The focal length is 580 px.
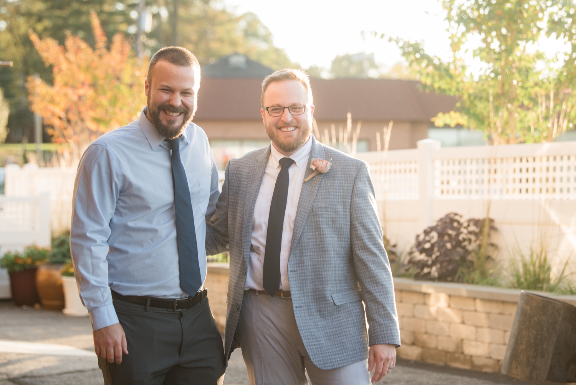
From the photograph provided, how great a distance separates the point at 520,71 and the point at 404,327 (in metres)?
4.06

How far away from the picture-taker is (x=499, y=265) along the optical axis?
5941mm

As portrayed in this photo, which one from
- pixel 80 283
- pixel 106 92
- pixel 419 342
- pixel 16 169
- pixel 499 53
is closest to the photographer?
pixel 80 283

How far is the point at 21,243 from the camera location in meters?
9.21

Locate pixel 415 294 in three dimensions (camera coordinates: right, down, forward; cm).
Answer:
(125, 100, 572)

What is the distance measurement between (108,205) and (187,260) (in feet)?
1.43

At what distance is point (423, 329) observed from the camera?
18.5 ft

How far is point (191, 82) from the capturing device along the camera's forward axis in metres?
2.66

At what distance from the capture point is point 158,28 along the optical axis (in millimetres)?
39094

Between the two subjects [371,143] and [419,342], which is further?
[371,143]

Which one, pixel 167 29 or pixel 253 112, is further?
pixel 167 29

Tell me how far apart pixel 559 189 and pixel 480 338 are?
5.85ft

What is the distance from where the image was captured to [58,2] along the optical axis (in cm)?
3341

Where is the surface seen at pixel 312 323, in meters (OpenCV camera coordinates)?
(0.11, 0.59, 2.63)

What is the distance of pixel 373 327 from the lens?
2.61m

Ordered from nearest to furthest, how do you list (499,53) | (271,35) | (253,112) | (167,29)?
(499,53), (253,112), (167,29), (271,35)

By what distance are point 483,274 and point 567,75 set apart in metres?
3.29

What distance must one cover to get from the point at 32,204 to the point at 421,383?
275 inches

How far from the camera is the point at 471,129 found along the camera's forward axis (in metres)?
8.74

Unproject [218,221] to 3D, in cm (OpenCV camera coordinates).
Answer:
(-37, 15, 308)

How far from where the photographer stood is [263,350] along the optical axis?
2736mm

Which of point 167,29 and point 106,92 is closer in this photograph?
point 106,92

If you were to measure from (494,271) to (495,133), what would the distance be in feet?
6.43
